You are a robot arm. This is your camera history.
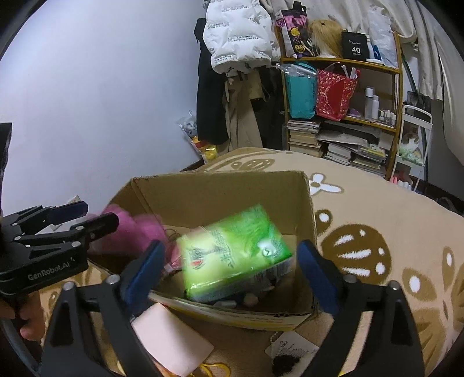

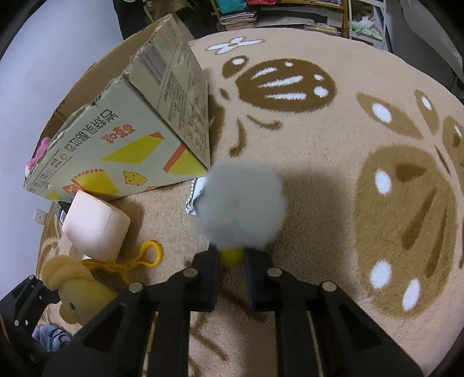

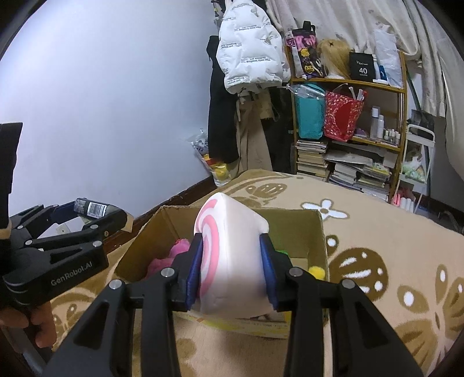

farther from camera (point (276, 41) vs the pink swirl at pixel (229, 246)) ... Point (276, 41).
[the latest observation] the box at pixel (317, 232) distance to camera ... 20.1 cm.
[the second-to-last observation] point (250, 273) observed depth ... 8.0 cm.
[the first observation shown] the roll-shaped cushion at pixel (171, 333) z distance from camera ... 12.1 cm.
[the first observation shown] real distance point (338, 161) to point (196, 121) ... 89.4 cm.
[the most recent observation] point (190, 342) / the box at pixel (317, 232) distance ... 23.3 cm.
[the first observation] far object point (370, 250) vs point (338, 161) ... Point (338, 161).
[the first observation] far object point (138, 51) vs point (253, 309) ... Point (138, 51).
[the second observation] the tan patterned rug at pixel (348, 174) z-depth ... 12.0 cm.
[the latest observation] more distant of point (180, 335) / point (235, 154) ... Point (235, 154).
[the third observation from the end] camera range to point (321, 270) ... 7.4 cm.
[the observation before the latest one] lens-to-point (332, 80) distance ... 15.6 cm.
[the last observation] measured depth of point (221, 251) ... 9.0 cm.
